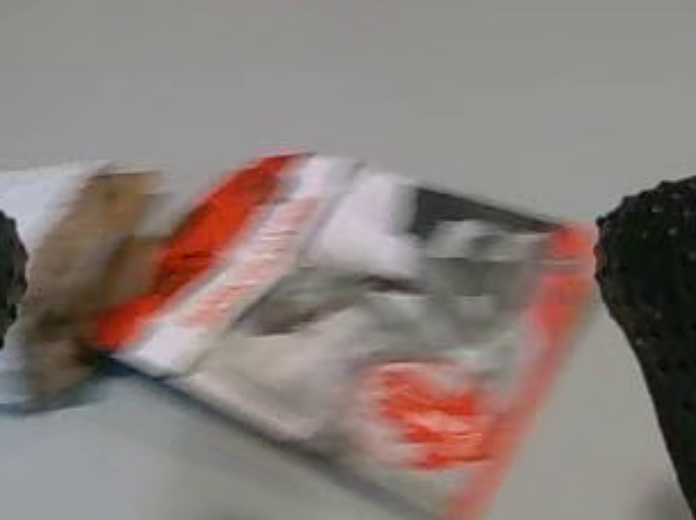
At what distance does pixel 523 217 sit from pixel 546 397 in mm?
42

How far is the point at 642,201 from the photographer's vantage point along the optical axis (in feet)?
0.33

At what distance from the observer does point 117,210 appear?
203 mm

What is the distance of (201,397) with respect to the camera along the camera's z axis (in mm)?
192

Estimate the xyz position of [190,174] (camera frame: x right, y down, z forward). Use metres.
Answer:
(-0.044, -0.024, 0.253)

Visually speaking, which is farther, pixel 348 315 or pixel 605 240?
pixel 348 315

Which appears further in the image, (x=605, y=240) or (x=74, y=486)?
(x=74, y=486)

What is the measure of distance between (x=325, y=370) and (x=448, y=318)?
2.8 centimetres

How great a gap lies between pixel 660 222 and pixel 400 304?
0.11m

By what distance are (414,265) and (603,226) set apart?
0.332 feet

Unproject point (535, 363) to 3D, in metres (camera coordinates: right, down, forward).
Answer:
(0.036, 0.020, 0.189)

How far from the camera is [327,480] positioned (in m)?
0.18

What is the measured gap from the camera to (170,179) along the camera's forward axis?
0.831 feet

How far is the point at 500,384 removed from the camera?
0.19 meters

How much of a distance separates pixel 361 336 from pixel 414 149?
0.241 feet

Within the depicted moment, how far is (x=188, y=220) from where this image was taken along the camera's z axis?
22.5cm

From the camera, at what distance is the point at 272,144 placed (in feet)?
0.85

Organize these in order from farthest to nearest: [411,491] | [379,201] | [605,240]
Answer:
[379,201] > [411,491] > [605,240]

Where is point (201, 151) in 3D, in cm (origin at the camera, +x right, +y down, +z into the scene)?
(-4.2, -3.1, 26.1)

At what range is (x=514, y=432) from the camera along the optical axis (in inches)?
7.10

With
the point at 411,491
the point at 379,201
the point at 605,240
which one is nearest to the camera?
the point at 605,240
